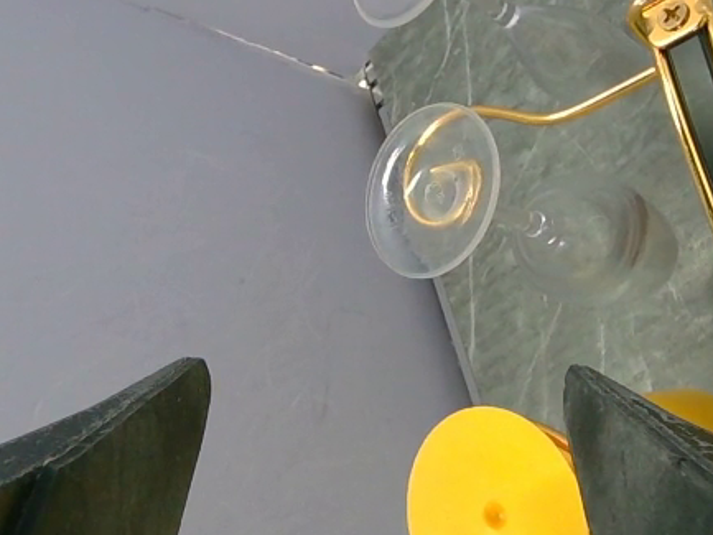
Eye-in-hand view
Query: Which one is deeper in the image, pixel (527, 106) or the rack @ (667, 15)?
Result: pixel (527, 106)
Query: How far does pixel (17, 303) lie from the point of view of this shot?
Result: 39.2 cm
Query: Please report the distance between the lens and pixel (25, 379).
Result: 37.3 cm
